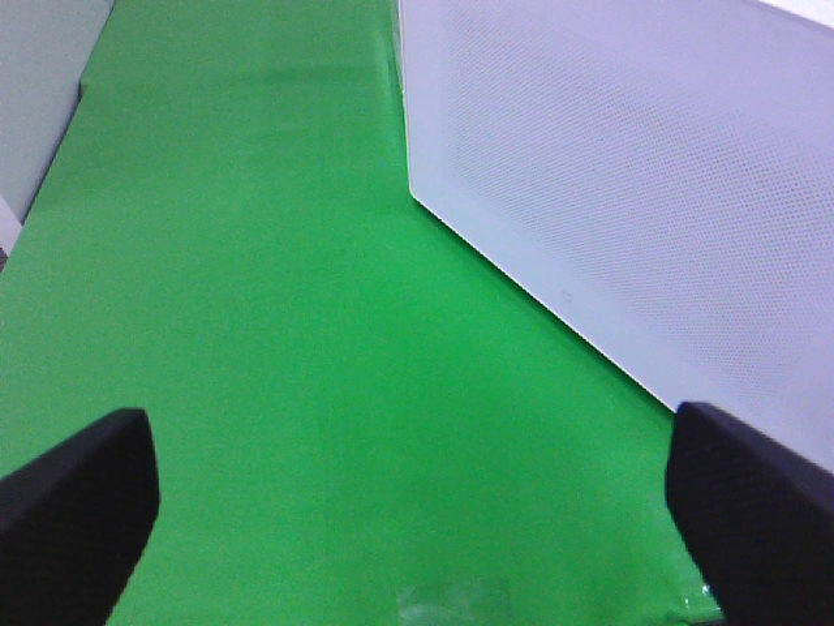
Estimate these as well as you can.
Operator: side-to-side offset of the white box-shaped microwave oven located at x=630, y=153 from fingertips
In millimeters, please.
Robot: right: 112 mm
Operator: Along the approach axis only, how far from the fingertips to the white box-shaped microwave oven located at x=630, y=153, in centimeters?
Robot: roughly 22.5 cm
